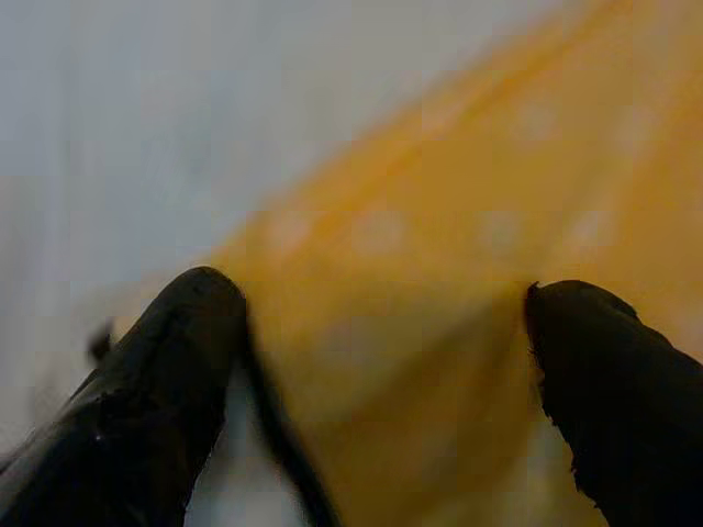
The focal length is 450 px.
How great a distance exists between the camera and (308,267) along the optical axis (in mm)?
97

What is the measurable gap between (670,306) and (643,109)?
1.90 inches

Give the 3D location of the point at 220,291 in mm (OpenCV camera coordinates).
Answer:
(-27, 6, 90)

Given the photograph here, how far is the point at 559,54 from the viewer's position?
111 millimetres

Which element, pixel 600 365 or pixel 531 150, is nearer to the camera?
pixel 600 365

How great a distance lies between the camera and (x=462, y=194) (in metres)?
0.102

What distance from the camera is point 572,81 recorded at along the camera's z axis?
0.110m

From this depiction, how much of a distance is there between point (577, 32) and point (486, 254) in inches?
2.52

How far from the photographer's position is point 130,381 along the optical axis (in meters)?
0.061

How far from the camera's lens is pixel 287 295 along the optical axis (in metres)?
0.096

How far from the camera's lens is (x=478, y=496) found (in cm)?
9.1

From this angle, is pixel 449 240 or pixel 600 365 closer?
pixel 600 365

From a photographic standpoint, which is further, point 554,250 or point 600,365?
point 554,250

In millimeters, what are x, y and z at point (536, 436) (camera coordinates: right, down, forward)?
(39, 37, 94)

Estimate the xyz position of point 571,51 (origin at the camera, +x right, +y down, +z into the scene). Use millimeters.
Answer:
(55, -53, 111)

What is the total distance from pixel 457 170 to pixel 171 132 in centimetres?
7.9

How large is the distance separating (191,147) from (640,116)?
0.116 metres

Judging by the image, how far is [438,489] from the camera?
9.1 cm

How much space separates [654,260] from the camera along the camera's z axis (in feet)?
0.331

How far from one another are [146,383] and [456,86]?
0.318 feet
